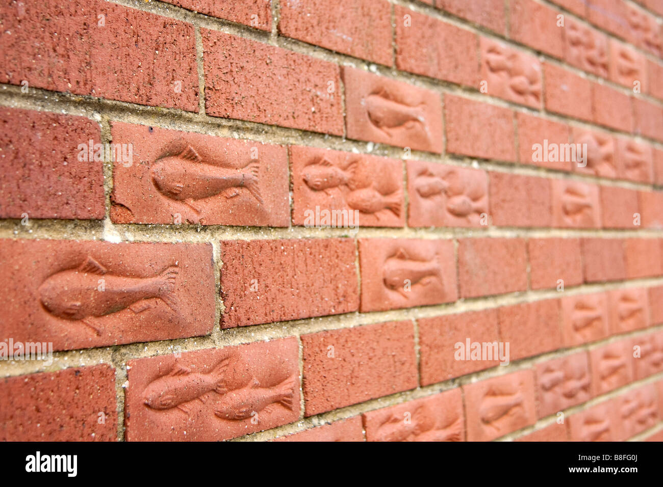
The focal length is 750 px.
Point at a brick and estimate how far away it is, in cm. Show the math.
Position in the image: (196, 173)
Opposite edges: (113, 171), (287, 188)
Size in pixels = √((287 - 113)² + (188 - 171)²) = 175 px
Real size ≈ 12.7 cm
Depth = focal length · real size / size in pixels = 750 · 12.7 / 175 = 54.4 cm
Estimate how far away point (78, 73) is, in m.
0.498
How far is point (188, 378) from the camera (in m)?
0.536
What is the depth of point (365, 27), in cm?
66.6
